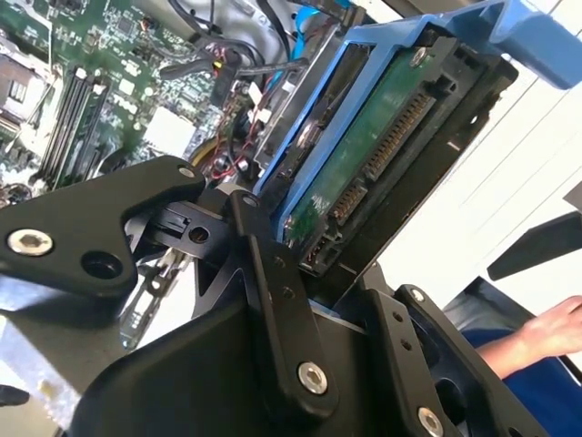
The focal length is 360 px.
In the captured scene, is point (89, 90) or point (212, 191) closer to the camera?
point (212, 191)

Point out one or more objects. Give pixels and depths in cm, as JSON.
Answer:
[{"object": "disk", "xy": [382, 147], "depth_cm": 10.0}]

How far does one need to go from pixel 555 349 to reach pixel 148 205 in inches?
36.42

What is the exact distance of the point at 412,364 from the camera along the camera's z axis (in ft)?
0.272

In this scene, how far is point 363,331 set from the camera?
0.097m

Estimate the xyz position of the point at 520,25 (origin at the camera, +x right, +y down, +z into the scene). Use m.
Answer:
(0.048, -0.040, 0.074)

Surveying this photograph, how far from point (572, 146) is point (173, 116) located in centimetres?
47.8

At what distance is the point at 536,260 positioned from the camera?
2.201 ft

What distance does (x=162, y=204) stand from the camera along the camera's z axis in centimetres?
9.7

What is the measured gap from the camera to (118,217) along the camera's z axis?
8.0 cm

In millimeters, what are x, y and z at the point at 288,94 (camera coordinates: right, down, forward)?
(-1, -103, 305)

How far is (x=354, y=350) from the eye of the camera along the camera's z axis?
8.9 cm

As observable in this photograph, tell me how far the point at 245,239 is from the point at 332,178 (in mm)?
36

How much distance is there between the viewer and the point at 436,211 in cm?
48.4

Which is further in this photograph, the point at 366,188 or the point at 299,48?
the point at 299,48

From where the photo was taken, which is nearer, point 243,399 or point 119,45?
point 243,399

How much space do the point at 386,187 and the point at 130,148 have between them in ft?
1.289

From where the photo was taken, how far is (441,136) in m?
0.095
